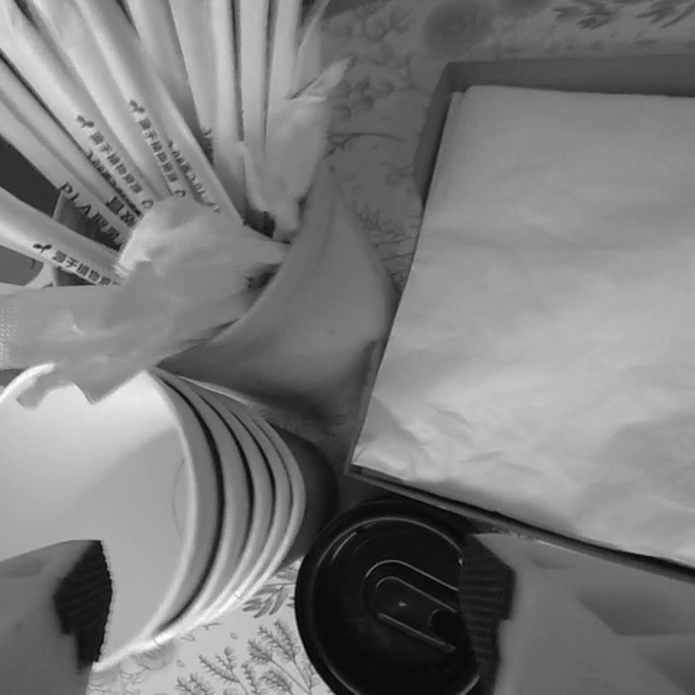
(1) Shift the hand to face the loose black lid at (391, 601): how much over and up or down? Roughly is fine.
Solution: Translate 5 centimeters to the right and 15 centimeters down.
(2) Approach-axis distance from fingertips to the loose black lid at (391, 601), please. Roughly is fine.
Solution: Around 12 centimeters forward.
